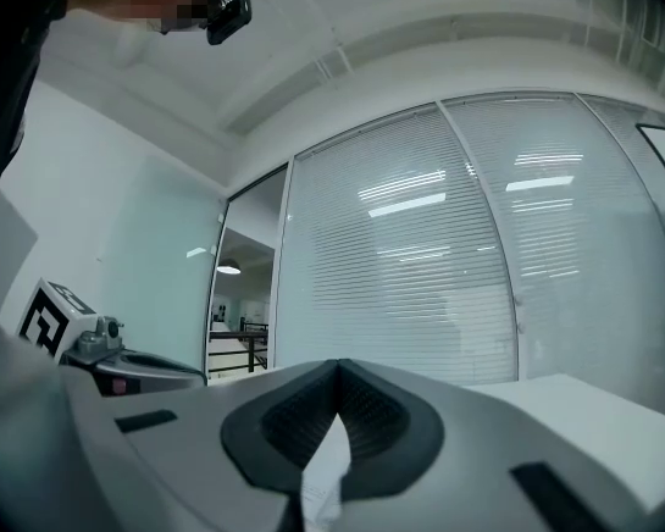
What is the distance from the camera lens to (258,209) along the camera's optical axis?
2323 mm

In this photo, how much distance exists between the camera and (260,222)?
2369 millimetres

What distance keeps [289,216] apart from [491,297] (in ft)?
3.677

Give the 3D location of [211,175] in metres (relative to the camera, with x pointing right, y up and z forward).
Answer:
(-1.300, 0.984, 1.683)

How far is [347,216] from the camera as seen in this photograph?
926mm

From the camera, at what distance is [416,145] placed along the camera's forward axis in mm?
830

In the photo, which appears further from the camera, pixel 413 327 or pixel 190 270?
pixel 190 270

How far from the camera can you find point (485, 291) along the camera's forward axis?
0.538 m

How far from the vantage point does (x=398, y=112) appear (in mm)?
929

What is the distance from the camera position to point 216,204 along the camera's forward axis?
1637mm

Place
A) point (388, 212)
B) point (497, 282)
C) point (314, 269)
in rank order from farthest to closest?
point (314, 269) → point (388, 212) → point (497, 282)

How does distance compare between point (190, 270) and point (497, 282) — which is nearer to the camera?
point (497, 282)

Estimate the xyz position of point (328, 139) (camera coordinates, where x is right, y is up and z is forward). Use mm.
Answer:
(-29, 883, 1151)

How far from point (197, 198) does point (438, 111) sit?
2.000 m

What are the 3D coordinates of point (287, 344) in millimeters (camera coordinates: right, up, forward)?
(-235, -406, 894)

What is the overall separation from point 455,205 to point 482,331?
0.504 meters

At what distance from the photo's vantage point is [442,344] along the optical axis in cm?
56.6

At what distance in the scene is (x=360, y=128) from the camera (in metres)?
1.043

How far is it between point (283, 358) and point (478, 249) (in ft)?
3.338

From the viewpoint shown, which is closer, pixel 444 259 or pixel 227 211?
pixel 444 259

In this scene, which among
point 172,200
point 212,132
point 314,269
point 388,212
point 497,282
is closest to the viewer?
point 497,282

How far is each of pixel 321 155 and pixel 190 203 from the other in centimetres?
122.9

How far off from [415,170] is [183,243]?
69.24 inches
